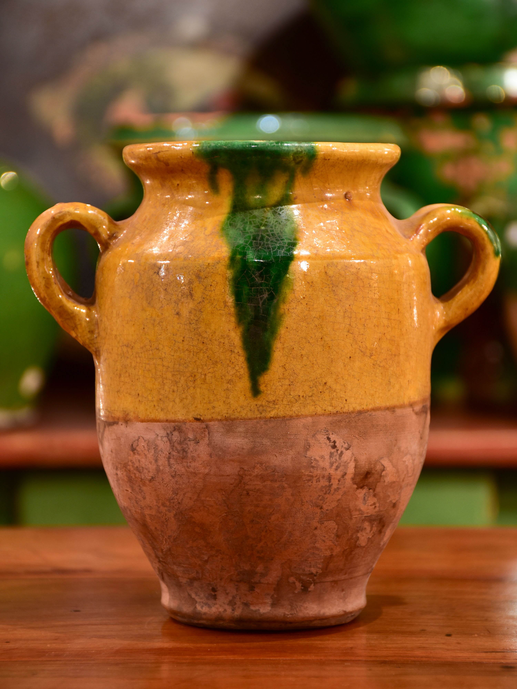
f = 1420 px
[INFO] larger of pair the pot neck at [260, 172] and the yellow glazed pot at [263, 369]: yellow glazed pot
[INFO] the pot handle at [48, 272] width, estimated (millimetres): 44
